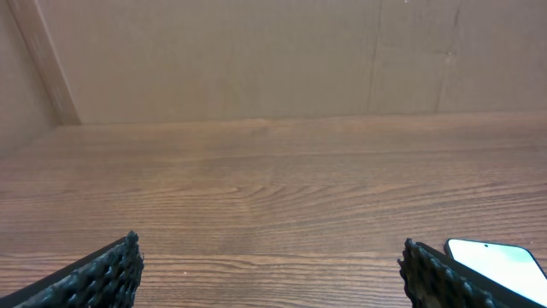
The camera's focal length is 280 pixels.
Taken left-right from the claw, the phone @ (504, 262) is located 226 millimetres to the right.
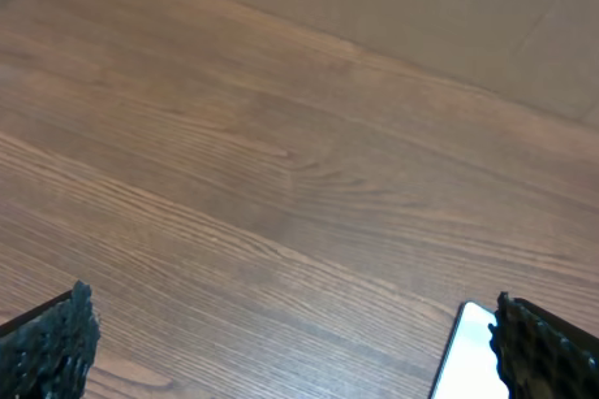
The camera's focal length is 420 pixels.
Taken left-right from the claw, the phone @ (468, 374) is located 166 millimetres to the right.
